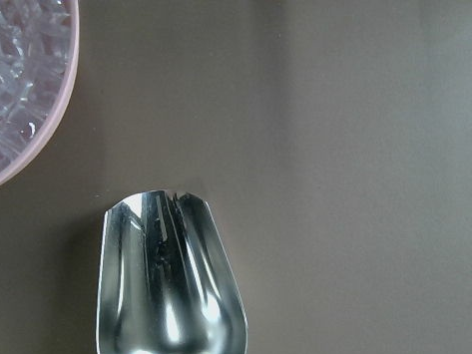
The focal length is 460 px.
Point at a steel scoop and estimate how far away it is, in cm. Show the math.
Position in the image: (171, 314)
Endpoints: (96, 329), (245, 338)
Size in the image = sqrt((245 - 96)^2 + (338 - 329)^2) = 149 px
True size: about 9.9 cm
Distance from the camera = focal length * true size / size in the image = 460 * 9.9 / 149 = 30.6 cm
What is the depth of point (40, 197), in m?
0.329
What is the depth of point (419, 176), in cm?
34.7
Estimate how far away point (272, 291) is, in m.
0.345
